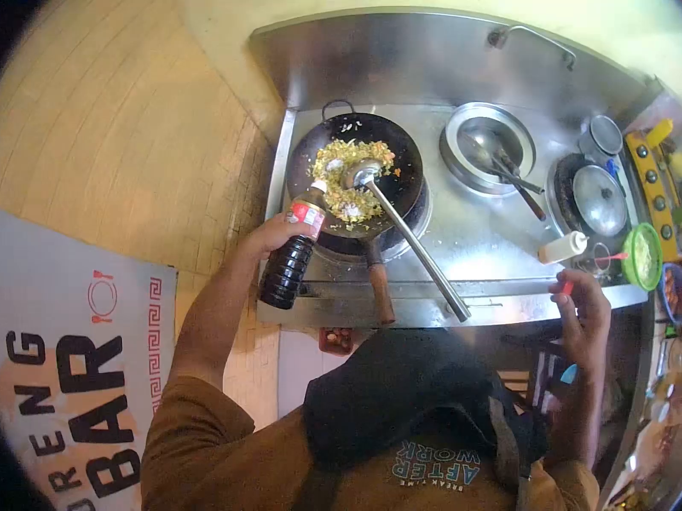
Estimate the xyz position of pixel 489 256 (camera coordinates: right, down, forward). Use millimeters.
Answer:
(411, 3, 650)

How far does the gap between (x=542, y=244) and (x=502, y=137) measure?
358mm

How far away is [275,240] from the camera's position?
0.461 metres

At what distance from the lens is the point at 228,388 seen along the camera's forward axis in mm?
856

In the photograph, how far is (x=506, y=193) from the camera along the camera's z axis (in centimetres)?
67.5

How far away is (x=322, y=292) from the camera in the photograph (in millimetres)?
751

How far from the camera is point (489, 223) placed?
0.671 meters

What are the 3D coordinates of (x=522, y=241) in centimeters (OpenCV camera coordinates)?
(52.9, -4.1, 63.7)

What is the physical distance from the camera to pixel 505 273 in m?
0.636

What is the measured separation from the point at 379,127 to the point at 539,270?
62.9 centimetres

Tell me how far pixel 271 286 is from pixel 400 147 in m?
0.488

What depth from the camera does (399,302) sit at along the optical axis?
0.648 metres

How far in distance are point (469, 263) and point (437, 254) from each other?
0.094 metres

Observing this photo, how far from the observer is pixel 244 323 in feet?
3.355

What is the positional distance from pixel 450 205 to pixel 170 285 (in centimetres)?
84.6

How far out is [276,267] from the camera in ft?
1.594

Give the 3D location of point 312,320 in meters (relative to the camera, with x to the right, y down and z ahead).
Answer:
(-0.154, 0.345, 1.364)
